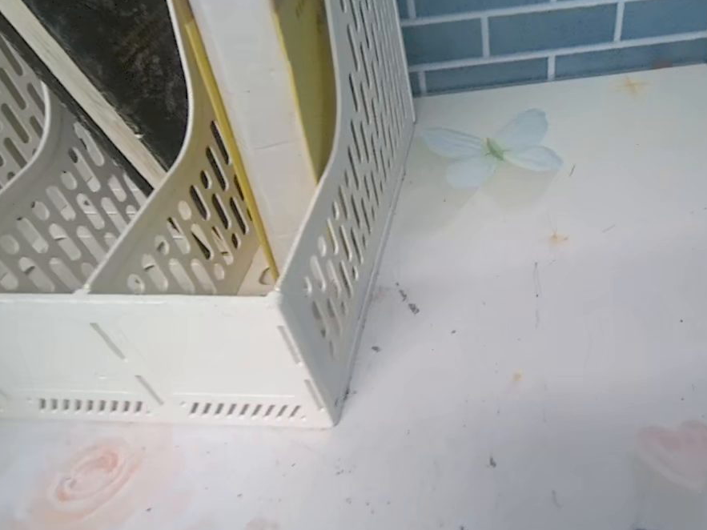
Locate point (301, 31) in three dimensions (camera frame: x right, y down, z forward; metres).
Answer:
(-0.021, -0.097, 0.251)

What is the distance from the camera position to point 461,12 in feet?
1.556

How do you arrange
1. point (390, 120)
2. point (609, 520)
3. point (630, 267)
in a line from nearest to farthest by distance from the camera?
point (609, 520) < point (630, 267) < point (390, 120)

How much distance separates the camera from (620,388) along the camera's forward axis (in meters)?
0.262

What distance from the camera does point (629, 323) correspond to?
0.938 ft

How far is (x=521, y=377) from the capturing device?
0.921ft

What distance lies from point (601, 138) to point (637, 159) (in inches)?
1.49

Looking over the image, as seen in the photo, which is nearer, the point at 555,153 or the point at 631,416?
the point at 631,416

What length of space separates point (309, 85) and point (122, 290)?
0.392ft

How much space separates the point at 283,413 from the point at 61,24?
205mm

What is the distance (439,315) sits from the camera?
320mm

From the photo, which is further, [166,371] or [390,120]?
[390,120]

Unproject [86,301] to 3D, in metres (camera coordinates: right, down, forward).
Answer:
(-0.105, 0.014, 0.258)

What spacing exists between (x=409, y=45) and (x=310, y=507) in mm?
385

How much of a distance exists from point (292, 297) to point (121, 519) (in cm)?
13.2

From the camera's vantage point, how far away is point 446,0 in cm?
47.0

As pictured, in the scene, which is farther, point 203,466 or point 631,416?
point 203,466

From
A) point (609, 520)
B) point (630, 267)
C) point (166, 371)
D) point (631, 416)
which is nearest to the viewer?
point (609, 520)

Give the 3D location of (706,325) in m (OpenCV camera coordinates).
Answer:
(0.201, 0.033, 0.273)

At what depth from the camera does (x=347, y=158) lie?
307 mm

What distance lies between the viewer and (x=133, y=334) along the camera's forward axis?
267mm

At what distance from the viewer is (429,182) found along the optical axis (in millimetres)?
406

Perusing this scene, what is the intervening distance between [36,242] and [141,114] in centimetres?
8.6
